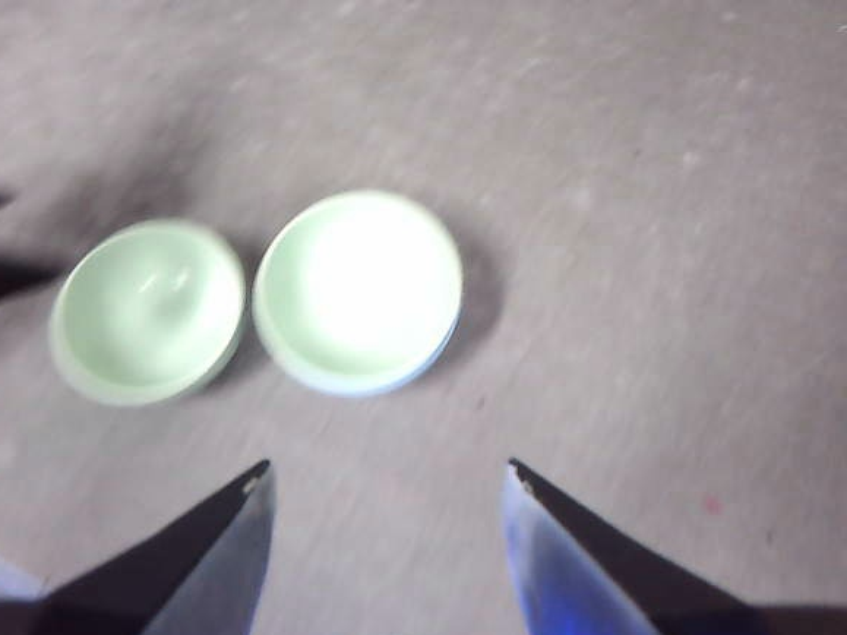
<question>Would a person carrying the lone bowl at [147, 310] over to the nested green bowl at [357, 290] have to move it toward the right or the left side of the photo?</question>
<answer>right</answer>
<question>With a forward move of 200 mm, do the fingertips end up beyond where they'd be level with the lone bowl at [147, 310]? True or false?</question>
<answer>false</answer>
